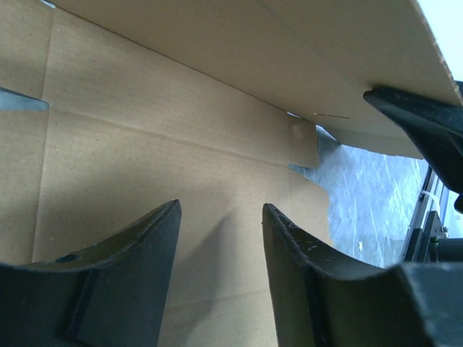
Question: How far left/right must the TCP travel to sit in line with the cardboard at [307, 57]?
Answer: right 3.8 cm

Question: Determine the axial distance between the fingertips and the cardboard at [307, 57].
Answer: 3.2 cm

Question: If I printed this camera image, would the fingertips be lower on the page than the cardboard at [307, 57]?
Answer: yes

